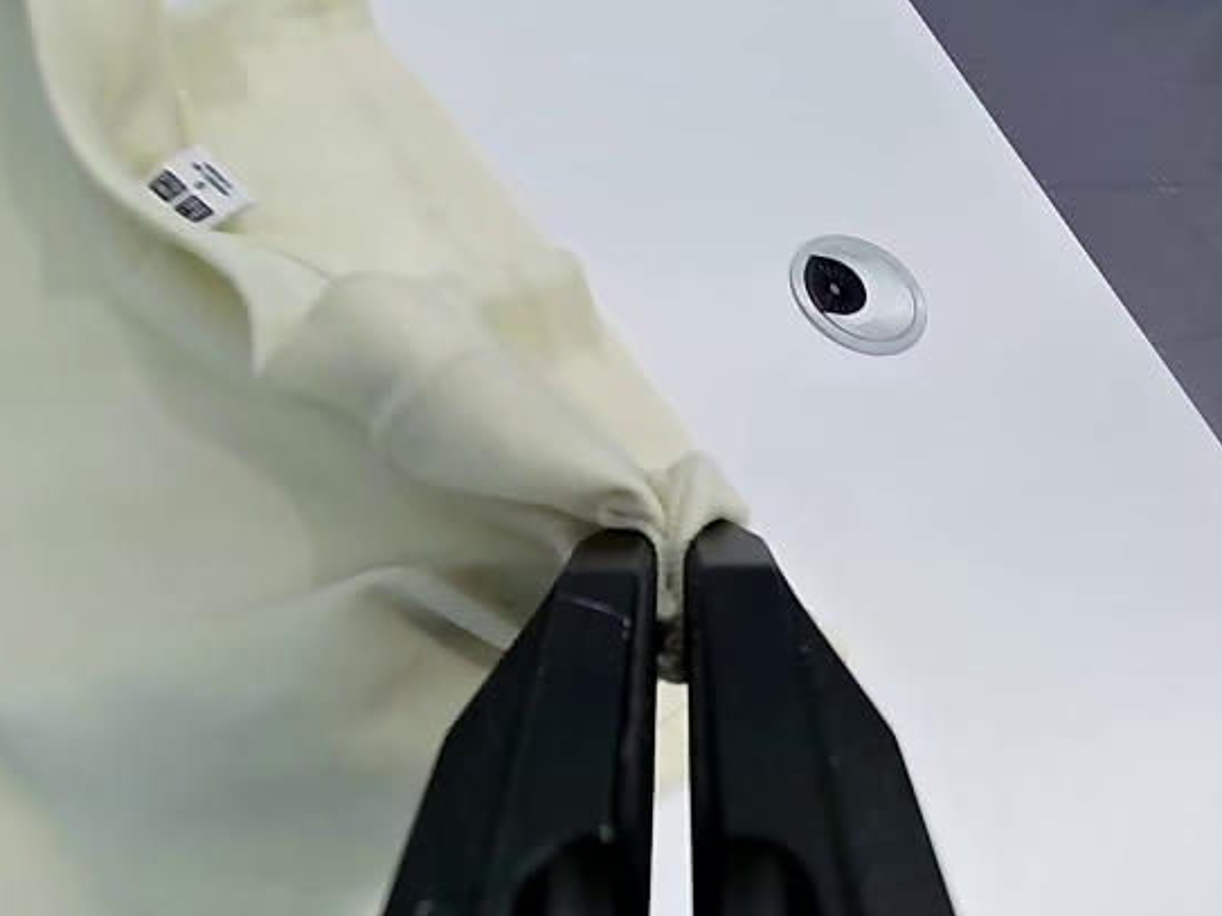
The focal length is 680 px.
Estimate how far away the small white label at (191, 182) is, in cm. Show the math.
Actual span ≈ 2.6 cm
Opposite edges: (168, 159), (226, 217)
Span in the image = √((226 - 168)² + (217 - 159)²) = 82 px
Distance from the camera = focal length · actual span / span in the image = 680 · 2.6 / 82 = 21.6 cm
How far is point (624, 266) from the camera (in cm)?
24.7
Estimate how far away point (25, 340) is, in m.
0.175
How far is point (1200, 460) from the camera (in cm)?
28.1
